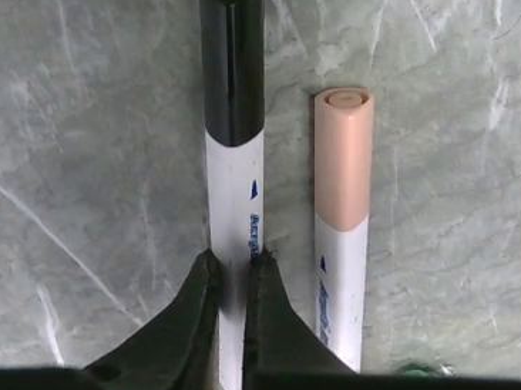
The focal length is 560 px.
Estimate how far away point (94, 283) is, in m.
0.158
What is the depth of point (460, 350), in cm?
16.7
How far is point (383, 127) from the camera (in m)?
0.125
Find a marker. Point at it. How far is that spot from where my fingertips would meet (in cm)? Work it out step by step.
Where the fingertips would meet: pixel (237, 267), depth: about 14.9 cm
Marker: pixel (228, 2), depth: about 9.9 cm
Forward = object depth - fingertip depth = 9.9 - 14.9 = -5.0 cm
Right of the fingertips: about 0.0 cm
Down from the fingertips: about -5.3 cm
Straight-line distance = sqrt(forward^2 + right^2 + down^2) = sqrt((-5.0)^2 + 0.0^2 + (-5.3)^2) = 7.3 cm
